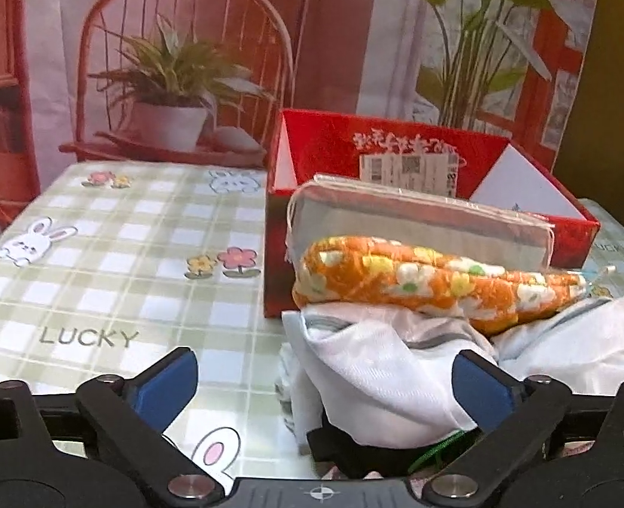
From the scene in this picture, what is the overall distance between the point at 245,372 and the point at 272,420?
0.049 meters

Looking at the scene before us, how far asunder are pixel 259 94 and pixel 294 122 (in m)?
0.226

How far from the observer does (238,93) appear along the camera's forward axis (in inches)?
27.59

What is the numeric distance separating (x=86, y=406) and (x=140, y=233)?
16.95 inches

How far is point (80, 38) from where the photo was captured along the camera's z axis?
653mm

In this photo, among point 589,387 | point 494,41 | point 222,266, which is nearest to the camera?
point 589,387

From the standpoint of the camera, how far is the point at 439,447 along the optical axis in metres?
0.265

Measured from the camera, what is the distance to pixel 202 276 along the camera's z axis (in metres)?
0.430

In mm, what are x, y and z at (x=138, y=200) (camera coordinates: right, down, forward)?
(-222, -67, 543)

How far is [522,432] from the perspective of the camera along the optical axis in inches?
2.86

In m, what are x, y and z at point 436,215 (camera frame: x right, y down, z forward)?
(0.077, -0.024, 0.272)

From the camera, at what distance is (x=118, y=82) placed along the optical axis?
69.9cm

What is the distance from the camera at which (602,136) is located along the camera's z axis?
68.9 centimetres

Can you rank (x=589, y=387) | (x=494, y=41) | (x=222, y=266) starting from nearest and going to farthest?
(x=589, y=387), (x=222, y=266), (x=494, y=41)

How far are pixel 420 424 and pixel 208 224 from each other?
0.352 meters

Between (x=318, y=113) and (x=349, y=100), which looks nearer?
(x=318, y=113)

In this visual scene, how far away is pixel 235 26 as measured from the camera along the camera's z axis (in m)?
0.640

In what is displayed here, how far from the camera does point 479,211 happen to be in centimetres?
27.2

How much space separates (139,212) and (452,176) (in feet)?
1.288

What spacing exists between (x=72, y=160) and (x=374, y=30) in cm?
60.9

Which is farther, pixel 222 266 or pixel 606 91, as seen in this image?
pixel 606 91

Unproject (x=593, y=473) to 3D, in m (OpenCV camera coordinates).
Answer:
(0.045, 0.036, 0.055)
